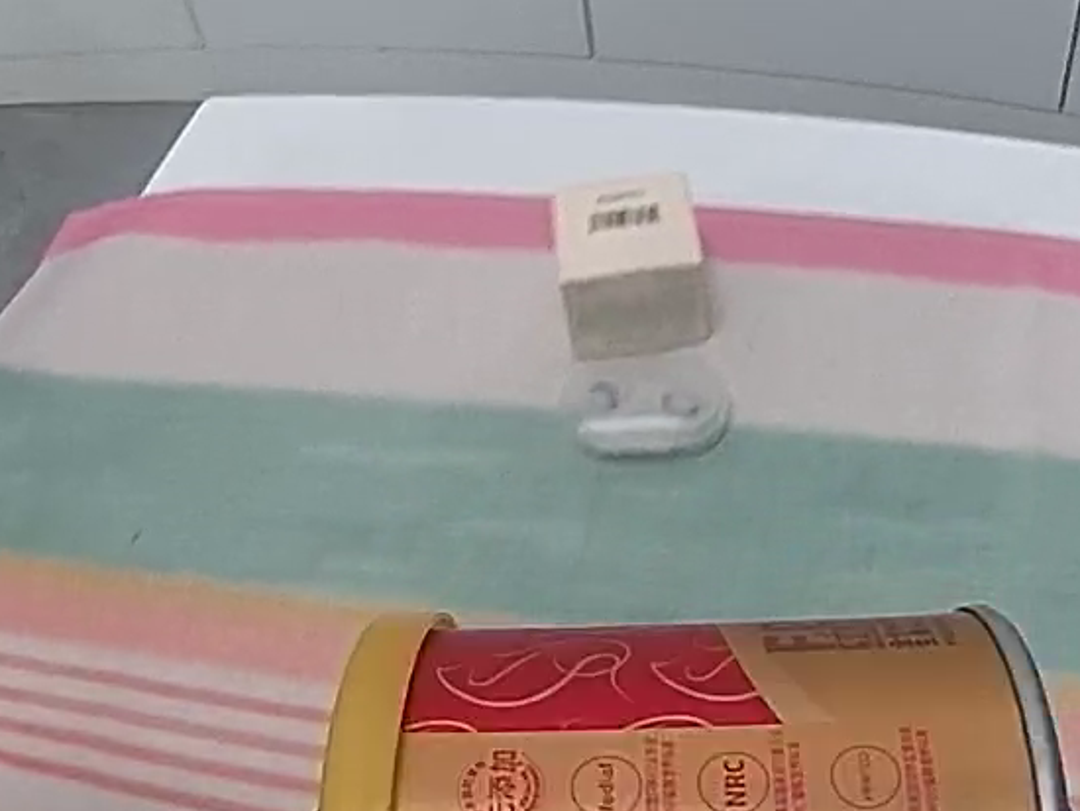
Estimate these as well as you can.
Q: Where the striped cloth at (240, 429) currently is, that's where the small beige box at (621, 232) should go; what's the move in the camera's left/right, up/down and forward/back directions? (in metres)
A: Left: 0.147 m / down: 0.068 m / forward: 0.016 m
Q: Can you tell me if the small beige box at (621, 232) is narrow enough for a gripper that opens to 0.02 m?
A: No
